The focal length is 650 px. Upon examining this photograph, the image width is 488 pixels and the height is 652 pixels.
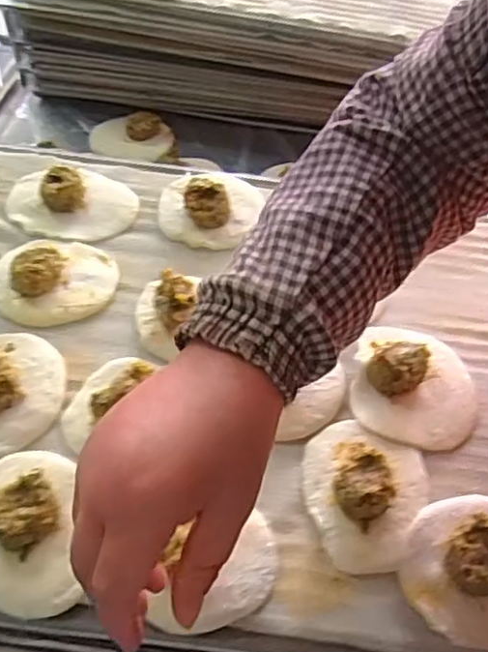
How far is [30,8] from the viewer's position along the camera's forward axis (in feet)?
2.505

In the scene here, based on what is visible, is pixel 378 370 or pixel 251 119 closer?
pixel 378 370

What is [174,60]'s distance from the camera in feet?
2.540

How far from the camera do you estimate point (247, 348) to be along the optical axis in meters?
0.293

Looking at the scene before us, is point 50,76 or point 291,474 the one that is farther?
point 50,76

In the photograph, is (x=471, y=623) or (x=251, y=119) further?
(x=251, y=119)

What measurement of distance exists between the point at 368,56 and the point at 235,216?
0.298 meters

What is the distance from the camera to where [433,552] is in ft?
1.329

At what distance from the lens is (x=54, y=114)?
31.80 inches

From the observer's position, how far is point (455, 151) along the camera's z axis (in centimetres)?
33.1

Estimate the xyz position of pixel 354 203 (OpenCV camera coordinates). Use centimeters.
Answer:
(5.6, -6.2, 32.3)

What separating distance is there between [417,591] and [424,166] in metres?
0.254

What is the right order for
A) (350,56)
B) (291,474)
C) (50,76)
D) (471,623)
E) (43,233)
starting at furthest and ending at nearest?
(50,76) > (350,56) > (43,233) > (291,474) > (471,623)

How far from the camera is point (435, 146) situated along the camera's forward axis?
13.43 inches

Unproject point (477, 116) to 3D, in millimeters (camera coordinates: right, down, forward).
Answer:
(115, -103, 310)

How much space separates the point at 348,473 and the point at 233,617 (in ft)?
0.362

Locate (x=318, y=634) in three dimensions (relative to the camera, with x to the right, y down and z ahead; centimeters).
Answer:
(4.5, 18.4, 39.1)

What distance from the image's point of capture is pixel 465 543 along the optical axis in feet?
1.282

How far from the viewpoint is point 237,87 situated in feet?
2.571

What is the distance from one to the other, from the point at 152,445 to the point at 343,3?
679mm

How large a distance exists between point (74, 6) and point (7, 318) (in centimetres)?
44.4

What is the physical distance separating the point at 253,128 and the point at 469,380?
472 millimetres

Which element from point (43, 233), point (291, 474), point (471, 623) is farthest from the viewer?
point (43, 233)
